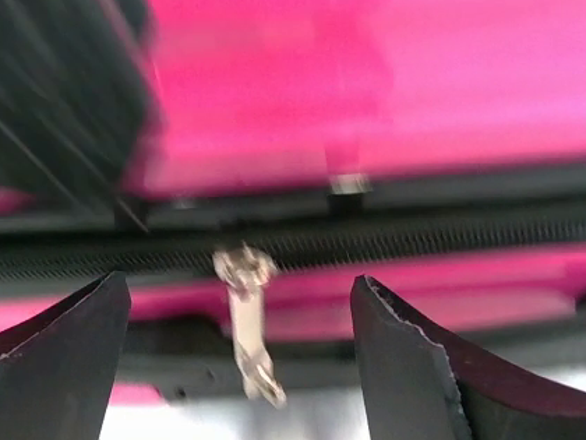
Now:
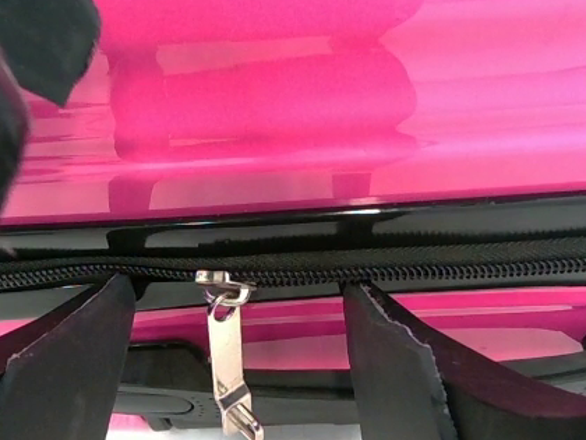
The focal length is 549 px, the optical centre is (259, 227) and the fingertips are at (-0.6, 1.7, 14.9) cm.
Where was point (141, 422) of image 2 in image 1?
[155, 395]
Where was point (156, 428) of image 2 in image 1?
[171, 399]
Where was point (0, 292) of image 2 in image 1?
[12, 277]
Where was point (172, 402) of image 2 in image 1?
[188, 375]
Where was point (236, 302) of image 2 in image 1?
[257, 272]
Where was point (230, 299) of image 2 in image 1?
[249, 275]
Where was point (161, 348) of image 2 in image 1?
[176, 324]
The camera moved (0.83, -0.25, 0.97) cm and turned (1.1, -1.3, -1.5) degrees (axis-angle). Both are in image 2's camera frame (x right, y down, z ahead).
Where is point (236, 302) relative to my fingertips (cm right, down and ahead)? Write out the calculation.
In image 1: (257, 272)
Lens distortion: small
Corrected for the turn = (257, 272) rotated by (-1.1, 1.3, 1.5) degrees = (268, 283)
Parallax in x = 268 - 236 = 32 px
Pixels from centre = 268 - 259 = 9 px
Depth = (focal length * move right - pixels from centre * move ahead) / parallax = (549 * 0.83 - 9 * 0.97) / 32 = (455.67 - 8.73) / 32 = 446.94 / 32 = 14.0 cm
Right of the camera = (x - centre x) * depth / focal length = (236 - 259) * 14.0 / 549 = -0.6 cm
Down from the camera = (y - centre y) * depth / focal length = (302 - 227) * 14.0 / 549 = 1.9 cm
Offset = (right, down, depth) - fingertips = (-0.6, 1.9, 14.0) - (-0.6, 1.7, 14.9) = (0.0, 0.2, -0.9) cm
Between the fingers? yes
